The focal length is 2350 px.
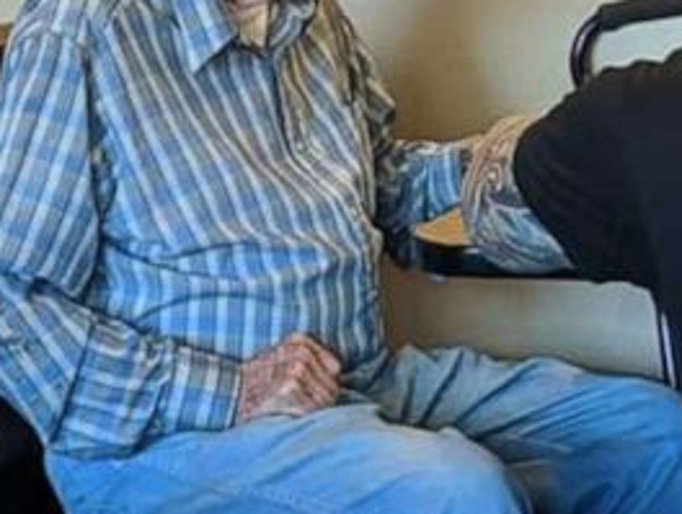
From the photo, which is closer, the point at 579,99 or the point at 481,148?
the point at 579,99

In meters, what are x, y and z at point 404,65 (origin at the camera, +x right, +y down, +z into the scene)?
(0.08, -0.25, 3.11)

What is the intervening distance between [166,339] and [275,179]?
0.20m

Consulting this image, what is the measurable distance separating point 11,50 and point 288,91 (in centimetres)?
32

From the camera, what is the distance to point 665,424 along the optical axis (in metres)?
2.39

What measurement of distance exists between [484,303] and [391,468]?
1.04 metres

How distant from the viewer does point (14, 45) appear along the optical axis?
2.20m

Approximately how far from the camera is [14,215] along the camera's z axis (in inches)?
84.2

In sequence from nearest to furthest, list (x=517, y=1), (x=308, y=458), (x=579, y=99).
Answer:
(x=579, y=99) → (x=308, y=458) → (x=517, y=1)

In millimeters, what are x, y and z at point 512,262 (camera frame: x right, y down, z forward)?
(158, 5, 2161)

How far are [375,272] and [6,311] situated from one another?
0.44 meters

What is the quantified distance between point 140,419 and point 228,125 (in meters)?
0.31

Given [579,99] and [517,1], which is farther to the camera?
[517,1]

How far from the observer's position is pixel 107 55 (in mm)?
2206

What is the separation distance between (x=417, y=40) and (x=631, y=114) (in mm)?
1488

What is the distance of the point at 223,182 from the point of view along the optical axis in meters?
2.27

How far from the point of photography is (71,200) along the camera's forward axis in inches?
85.2

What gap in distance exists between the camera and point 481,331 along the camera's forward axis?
3178 mm

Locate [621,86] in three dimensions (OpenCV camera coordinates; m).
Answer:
(0.20, -0.12, 1.67)

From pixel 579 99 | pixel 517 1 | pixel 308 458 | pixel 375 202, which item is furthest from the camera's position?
pixel 517 1

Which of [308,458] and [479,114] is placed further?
[479,114]

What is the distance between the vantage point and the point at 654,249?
1.60 m

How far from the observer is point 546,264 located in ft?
7.06
